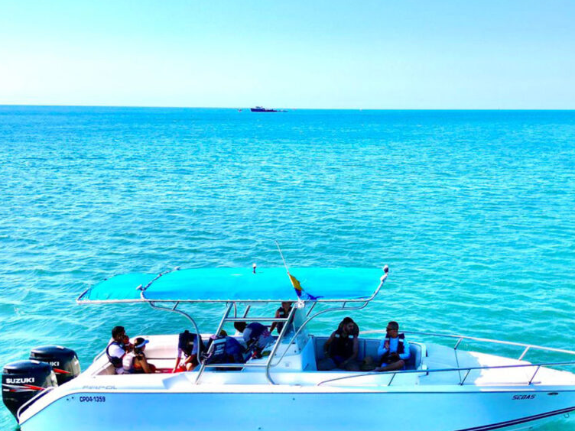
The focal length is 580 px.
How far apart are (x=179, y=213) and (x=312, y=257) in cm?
938

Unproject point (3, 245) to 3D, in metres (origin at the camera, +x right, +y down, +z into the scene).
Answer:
(-9.87, 1.05, 20.96)

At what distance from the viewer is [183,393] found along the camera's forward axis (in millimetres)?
8279

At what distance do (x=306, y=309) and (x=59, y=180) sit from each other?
102ft

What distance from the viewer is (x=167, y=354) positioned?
10.2m

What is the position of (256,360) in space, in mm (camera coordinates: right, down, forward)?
(-456, 2166, 8757)

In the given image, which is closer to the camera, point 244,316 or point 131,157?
point 244,316

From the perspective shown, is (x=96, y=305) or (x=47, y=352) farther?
(x=96, y=305)

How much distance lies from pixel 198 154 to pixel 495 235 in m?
42.1

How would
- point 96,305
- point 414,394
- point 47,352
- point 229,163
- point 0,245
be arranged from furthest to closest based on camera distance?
1. point 229,163
2. point 0,245
3. point 96,305
4. point 47,352
5. point 414,394

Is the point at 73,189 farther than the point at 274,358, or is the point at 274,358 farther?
the point at 73,189

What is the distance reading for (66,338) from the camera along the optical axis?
524 inches

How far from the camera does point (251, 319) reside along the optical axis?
878 centimetres

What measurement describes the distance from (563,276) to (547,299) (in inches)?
85.2

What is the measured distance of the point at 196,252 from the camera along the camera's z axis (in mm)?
19408

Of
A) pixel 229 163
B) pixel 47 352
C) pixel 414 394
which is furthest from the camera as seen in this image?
pixel 229 163

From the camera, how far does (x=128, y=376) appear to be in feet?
28.4

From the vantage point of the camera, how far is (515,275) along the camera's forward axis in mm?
16352

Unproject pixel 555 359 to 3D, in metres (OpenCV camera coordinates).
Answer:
(5.32, 2.87, 11.25)

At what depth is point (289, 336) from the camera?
9051 millimetres

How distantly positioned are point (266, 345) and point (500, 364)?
3.77 m

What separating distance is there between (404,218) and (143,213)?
37.6 ft

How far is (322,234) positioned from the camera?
21.7 metres
